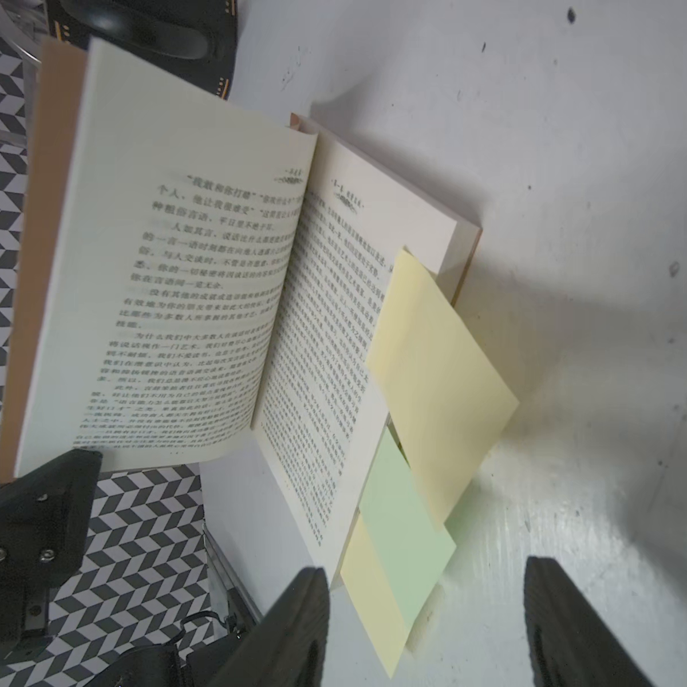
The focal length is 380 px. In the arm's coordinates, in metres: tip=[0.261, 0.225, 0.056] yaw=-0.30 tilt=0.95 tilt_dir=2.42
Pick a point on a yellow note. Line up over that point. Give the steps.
Yellow note: pixel (439, 380)
Where the gripper would land: (392, 573)
Error right in the image ≈ -0.022 m (measured in the arm's xy plane; from this camera angle, the point appears right of the landing spot)
Error up in the image ≈ 0.038 m
Image right, in the arm's axes = (cos(yaw), sin(yaw)) = (cos(-0.30), sin(-0.30)) = (0.955, -0.296)
Image up, in the arm's axes = (-sin(yaw), cos(yaw)) = (0.296, 0.955)
Move = error right · image right + error up · image up = -0.022 · (0.955, -0.296) + 0.038 · (0.296, 0.955) = (-0.010, 0.043) m
Target = tip + move = (0.261, 0.225) + (-0.010, 0.043) = (0.251, 0.268) m
Distance to move = √((-0.010)² + 0.043²) = 0.044 m
Lined up to begin with (within 0.02 m)? 0.044 ≥ 0.02, so no
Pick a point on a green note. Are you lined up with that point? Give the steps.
Green note: pixel (404, 535)
Where the gripper would land: (392, 573)
Error right in the image ≈ -0.048 m (measured in the arm's xy plane; from this camera angle, the point appears right of the landing spot)
Error up in the image ≈ -0.030 m (measured in the arm's xy plane; from this camera angle, the point appears above the landing spot)
Image right, in the arm's axes = (cos(yaw), sin(yaw)) = (cos(-0.30), sin(-0.30)) = (0.955, -0.296)
Image up, in the arm's axes = (-sin(yaw), cos(yaw)) = (0.296, 0.955)
Move = error right · image right + error up · image up = -0.048 · (0.955, -0.296) + (-0.030) · (0.296, 0.955) = (-0.055, -0.014) m
Target = tip + move = (0.261, 0.225) + (-0.055, -0.014) = (0.206, 0.211) m
Distance to move = √((-0.055)² + (-0.014)²) = 0.057 m
Lined up (within 0.02 m)? 0.057 ≥ 0.02, so no
